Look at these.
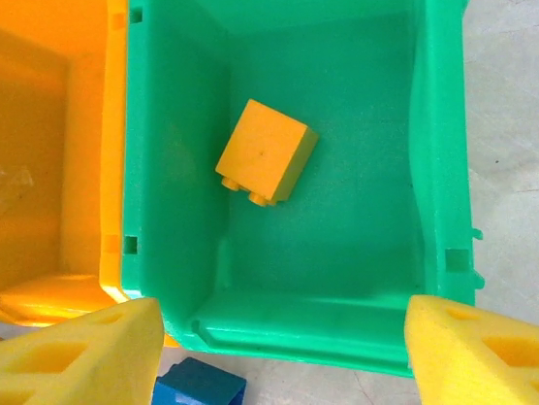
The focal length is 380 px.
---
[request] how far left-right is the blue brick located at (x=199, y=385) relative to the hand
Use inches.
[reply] left: 1.7
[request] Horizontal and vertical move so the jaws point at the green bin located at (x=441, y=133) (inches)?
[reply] right: 1.9, up: 1.3
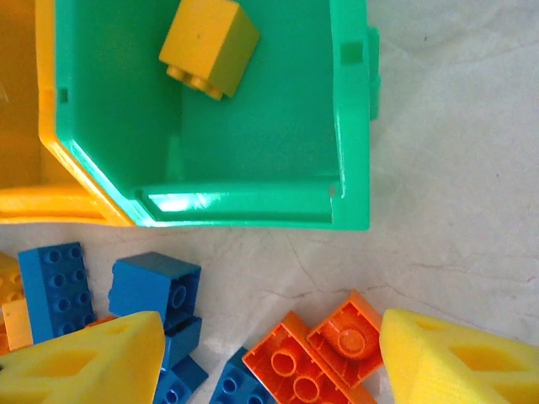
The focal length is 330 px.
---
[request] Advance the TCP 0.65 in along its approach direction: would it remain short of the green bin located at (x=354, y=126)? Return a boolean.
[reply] True
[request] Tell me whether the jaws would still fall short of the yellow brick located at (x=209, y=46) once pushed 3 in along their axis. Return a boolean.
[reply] True
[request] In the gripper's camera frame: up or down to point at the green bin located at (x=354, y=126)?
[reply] up
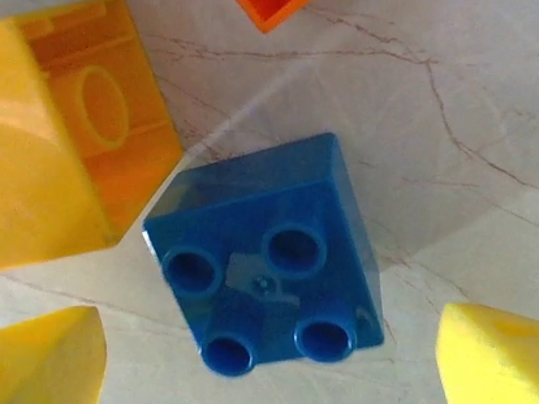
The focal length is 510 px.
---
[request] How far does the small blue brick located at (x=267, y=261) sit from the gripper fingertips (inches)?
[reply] 1.0
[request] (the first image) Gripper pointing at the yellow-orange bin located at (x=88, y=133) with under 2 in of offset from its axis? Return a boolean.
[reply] False
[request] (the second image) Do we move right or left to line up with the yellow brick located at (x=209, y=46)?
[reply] left
